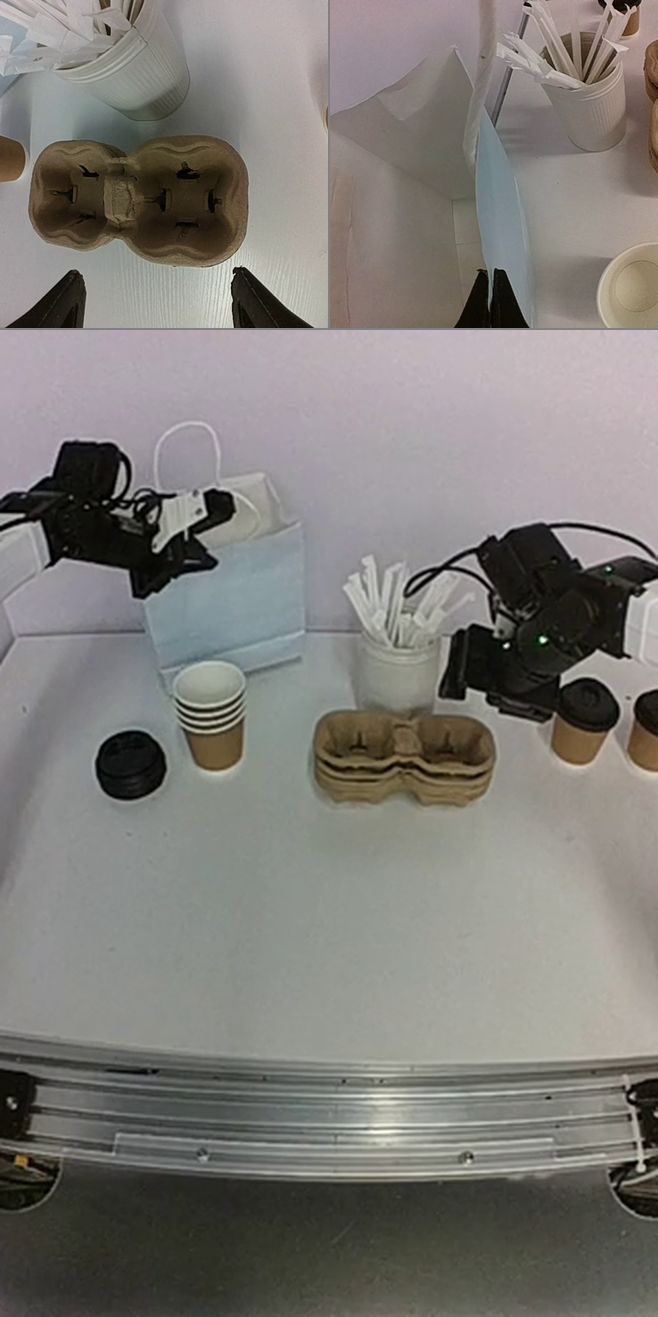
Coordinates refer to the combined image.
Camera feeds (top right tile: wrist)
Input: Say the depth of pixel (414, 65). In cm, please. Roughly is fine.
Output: 33cm
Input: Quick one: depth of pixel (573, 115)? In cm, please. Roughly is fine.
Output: 27cm
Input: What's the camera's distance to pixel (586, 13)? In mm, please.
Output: 474mm
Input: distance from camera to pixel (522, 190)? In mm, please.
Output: 385mm
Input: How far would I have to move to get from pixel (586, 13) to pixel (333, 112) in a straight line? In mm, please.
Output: 589mm
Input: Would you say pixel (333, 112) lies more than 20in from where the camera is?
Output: no
